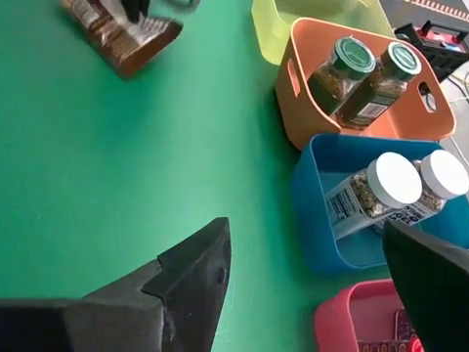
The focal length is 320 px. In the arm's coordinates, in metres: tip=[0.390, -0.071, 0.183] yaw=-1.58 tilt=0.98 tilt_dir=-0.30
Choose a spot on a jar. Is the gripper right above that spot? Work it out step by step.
Jar: pixel (343, 69)
Spot straight below the gripper: (205, 313)
Gap right in the picture ~ 0.079 m
Gap up in the picture ~ 0.202 m
Picture right, in the arm's axes = (cos(yaw), sin(yaw)) = (cos(-1.58), sin(-1.58)) = (-0.009, -1.000)
Picture up, in the arm's axes = (-sin(yaw), cos(yaw)) = (1.000, -0.009)
Move = gap right * picture right + gap up * picture up = 0.079 * (-0.009, -1.000) + 0.202 * (1.000, -0.009) = (0.201, -0.081) m
Goal = tip + move = (0.390, -0.071) + (0.201, -0.081) = (0.591, -0.152) m
Distance to move = sqrt(0.201**2 + (-0.081)**2) = 0.217 m
Lined up (within 0.02 m)? 0.217 >= 0.02, so no
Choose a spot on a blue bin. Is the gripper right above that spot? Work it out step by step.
Blue bin: pixel (337, 154)
Spot straight below the gripper: (205, 313)
Gap right in the picture ~ 0.110 m
Gap up in the picture ~ 0.157 m
Picture right, in the arm's axes = (cos(yaw), sin(yaw)) = (cos(-1.58), sin(-1.58)) = (-0.009, -1.000)
Picture up, in the arm's axes = (-sin(yaw), cos(yaw)) = (1.000, -0.009)
Move = gap right * picture right + gap up * picture up = 0.110 * (-0.009, -1.000) + 0.157 * (1.000, -0.009) = (0.156, -0.111) m
Goal = tip + move = (0.390, -0.071) + (0.156, -0.111) = (0.546, -0.182) m
Distance to move = sqrt(0.156**2 + (-0.111)**2) = 0.191 m
Lined up (within 0.02 m)? 0.191 >= 0.02, so no
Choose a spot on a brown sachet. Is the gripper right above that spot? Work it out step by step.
Brown sachet: pixel (128, 43)
Spot straight below the gripper: (205, 313)
Gap right in the picture ~ -0.114 m
Gap up in the picture ~ 0.227 m
Picture right, in the arm's axes = (cos(yaw), sin(yaw)) = (cos(-1.58), sin(-1.58)) = (-0.009, -1.000)
Picture up, in the arm's axes = (-sin(yaw), cos(yaw)) = (1.000, -0.009)
Move = gap right * picture right + gap up * picture up = -0.114 * (-0.009, -1.000) + 0.227 * (1.000, -0.009) = (0.228, 0.112) m
Goal = tip + move = (0.390, -0.071) + (0.228, 0.112) = (0.618, 0.041) m
Distance to move = sqrt(0.228**2 + 0.112**2) = 0.254 m
Lined up (within 0.02 m)? 0.254 >= 0.02, so no
